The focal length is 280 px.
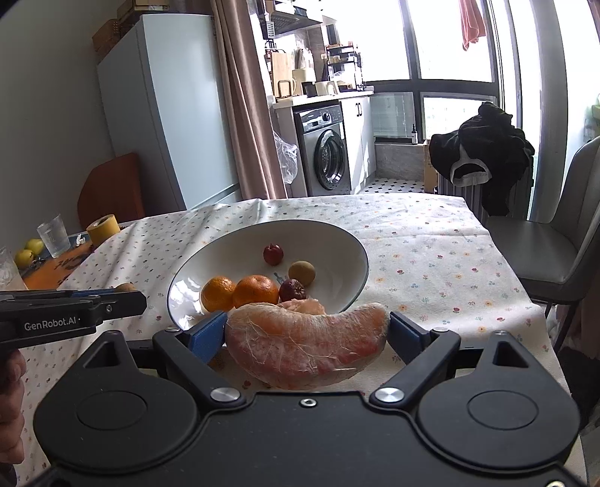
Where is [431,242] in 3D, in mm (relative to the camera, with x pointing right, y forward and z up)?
(158, 333, 5)

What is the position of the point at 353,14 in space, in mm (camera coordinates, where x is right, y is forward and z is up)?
(468, 2073, 2367)

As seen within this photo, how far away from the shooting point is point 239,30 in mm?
989

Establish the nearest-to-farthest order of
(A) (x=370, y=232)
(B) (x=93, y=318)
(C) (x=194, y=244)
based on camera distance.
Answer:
(B) (x=93, y=318) → (A) (x=370, y=232) → (C) (x=194, y=244)

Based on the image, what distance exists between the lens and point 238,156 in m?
1.22

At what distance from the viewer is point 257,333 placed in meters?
0.12

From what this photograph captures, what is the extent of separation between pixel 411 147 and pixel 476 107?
0.80 meters

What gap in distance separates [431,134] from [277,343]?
286.5cm

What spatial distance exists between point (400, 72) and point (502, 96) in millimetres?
1019

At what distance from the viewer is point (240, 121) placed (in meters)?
1.17

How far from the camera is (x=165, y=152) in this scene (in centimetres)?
94.1

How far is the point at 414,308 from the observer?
0.25m

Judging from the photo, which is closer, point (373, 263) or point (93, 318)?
point (93, 318)

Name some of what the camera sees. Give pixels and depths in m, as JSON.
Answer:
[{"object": "pomelo segment", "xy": [306, 345], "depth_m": 0.116}]

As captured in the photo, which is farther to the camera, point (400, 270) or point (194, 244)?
point (194, 244)

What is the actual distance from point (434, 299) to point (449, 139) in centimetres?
103.3

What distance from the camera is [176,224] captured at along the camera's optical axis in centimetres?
53.2

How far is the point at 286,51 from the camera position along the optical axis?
148.8cm
